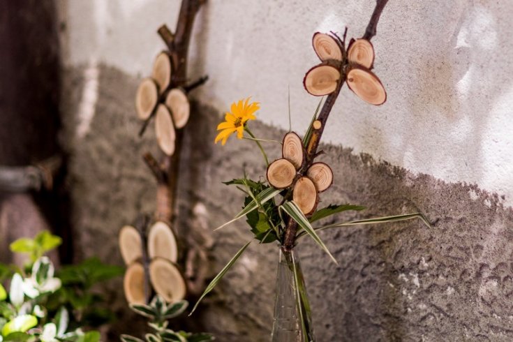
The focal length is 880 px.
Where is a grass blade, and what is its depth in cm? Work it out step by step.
Location: (377, 221)
Endpoints: (297, 236), (424, 216)
Span in pixels = sqrt((424 - 297)^2 + (236 - 216)^2) = 129 px
True span ≈ 13.3 cm
Distance = focal length * true span / span in pixels = 880 * 13.3 / 129 = 90.7 cm
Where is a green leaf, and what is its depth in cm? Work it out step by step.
Location: (220, 275)
Endpoints: (189, 315), (250, 241)
Span in pixels = sqrt((250 - 189)^2 + (315 - 241)^2) = 96 px
True span ≈ 10.1 cm
Distance = focal length * true span / span in pixels = 880 * 10.1 / 96 = 92.6 cm
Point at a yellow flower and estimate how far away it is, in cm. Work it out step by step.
Location: (236, 119)
Endpoints: (216, 143), (253, 102)
Span in pixels = sqrt((253 - 216)^2 + (143 - 102)^2) = 55 px
True span ≈ 5.8 cm
Distance = focal length * true span / span in pixels = 880 * 5.8 / 55 = 92.8 cm
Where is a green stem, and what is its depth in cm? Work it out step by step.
Location: (259, 145)
Endpoints: (246, 125), (268, 165)
Span in pixels = sqrt((268 - 246)^2 + (165 - 125)^2) = 46 px
True span ≈ 4.8 cm
Distance = focal length * true span / span in pixels = 880 * 4.8 / 46 = 91.8 cm
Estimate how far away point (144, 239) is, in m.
1.299
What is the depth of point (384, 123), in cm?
97.4
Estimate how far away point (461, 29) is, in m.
0.885
